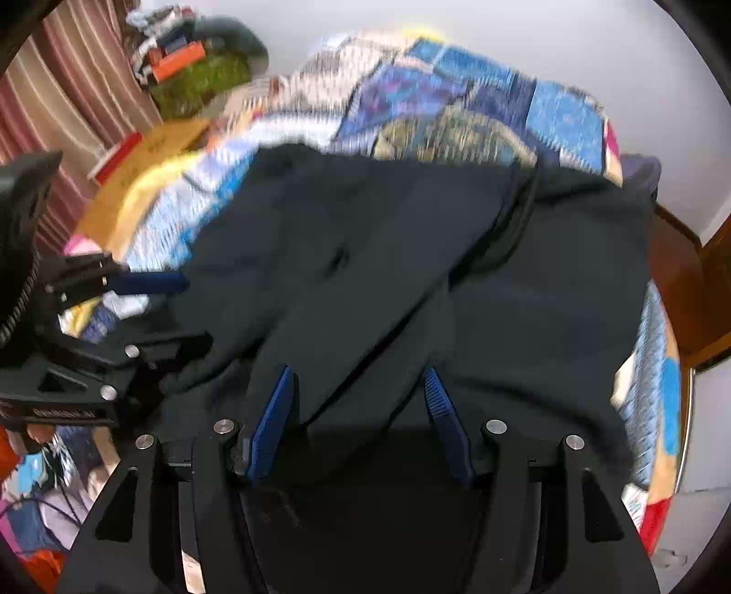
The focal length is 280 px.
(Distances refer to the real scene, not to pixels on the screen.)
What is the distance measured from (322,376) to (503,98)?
590 millimetres

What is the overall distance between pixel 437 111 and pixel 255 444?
1.291 ft

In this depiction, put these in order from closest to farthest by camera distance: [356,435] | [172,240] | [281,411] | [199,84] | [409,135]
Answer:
[281,411] < [356,435] < [409,135] < [172,240] < [199,84]

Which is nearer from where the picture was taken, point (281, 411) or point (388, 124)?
point (281, 411)

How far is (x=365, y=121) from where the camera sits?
39.3cm

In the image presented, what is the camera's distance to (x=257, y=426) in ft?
0.242

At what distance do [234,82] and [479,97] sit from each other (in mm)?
1460

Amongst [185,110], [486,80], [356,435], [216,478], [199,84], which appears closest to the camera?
[216,478]

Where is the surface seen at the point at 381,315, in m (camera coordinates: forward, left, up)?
(0.129, -0.011, -0.006)

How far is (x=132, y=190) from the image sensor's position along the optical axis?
362 millimetres

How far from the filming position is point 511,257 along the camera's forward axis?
0.530ft

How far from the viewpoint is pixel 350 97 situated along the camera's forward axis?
0.407 meters

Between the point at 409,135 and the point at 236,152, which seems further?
the point at 236,152

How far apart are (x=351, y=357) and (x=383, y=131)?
1.056 ft

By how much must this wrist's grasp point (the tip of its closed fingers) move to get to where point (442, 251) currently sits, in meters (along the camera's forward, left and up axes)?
(0.015, -0.045, 0.064)

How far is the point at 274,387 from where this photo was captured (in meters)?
0.093

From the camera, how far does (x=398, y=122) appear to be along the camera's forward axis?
1.016ft

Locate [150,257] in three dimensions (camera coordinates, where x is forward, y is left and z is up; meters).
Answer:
(0.341, 0.313, 0.069)

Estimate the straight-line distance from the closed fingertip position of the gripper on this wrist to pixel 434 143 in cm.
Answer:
26.8

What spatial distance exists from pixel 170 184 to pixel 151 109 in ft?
4.620

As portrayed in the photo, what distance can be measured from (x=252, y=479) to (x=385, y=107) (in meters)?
0.471

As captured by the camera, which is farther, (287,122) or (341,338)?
(287,122)

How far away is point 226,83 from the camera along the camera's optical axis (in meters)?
1.064

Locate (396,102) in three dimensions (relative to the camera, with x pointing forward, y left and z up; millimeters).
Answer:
(350, -62, 308)

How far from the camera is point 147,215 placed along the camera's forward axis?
0.349 meters

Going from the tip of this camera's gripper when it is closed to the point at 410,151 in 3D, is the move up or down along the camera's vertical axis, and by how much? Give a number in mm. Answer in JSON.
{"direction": "up", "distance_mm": 205}

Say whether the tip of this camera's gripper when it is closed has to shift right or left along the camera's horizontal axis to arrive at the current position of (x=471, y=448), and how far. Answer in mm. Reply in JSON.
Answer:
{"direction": "right", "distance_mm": 31}
